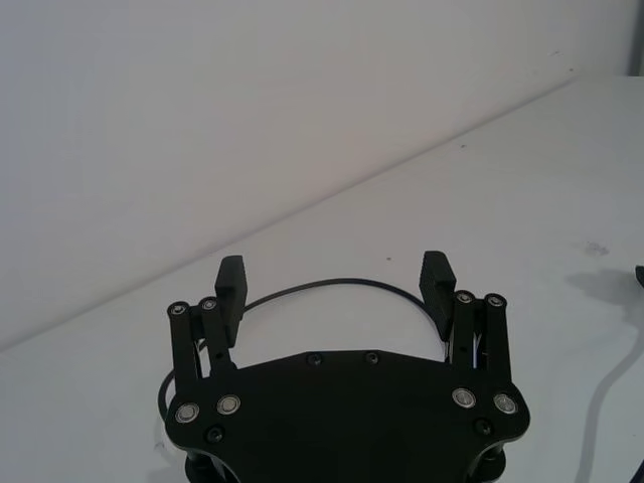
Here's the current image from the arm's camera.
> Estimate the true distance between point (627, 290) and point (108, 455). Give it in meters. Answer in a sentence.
Point (627, 290) and point (108, 455) are 0.411 meters apart.
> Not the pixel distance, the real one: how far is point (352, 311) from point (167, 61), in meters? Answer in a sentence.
distance from point (352, 311) to point (167, 61) is roughly 0.311 meters
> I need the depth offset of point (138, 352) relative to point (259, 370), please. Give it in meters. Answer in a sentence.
The depth of point (138, 352) minus the depth of point (259, 370) comes out to 0.270 meters.
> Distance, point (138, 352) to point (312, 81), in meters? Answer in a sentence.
The distance separating point (138, 352) and point (312, 81) is roughly 0.362 meters.
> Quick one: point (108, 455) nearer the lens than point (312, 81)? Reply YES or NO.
YES
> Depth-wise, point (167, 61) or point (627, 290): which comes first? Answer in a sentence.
The nearer to the camera, of point (167, 61) and point (627, 290), is point (627, 290).
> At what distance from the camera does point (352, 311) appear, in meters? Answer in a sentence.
Point (352, 311) has a depth from the camera of 0.355 meters.
